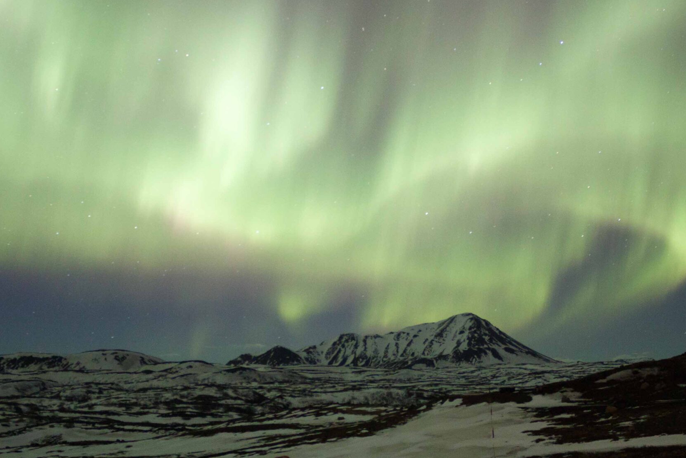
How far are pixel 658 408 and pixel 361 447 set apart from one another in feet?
133

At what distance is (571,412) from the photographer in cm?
7935

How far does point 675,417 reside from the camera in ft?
188

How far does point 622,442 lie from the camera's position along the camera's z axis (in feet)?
168

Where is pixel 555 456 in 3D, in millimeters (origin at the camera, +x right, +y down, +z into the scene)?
(21262, 22506, 51546)

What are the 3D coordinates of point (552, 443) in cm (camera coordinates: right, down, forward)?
(2407, 2447, 5922)

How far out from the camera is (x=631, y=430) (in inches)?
2223

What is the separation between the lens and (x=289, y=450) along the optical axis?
260ft

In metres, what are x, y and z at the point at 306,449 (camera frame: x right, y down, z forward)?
(-5.15, 32.75, 79.01)

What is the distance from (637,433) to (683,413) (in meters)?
8.37

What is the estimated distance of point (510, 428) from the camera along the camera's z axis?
247 feet

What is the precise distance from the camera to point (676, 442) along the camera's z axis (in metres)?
47.2

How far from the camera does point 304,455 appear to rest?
7263 cm

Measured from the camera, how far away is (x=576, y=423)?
69.4 meters
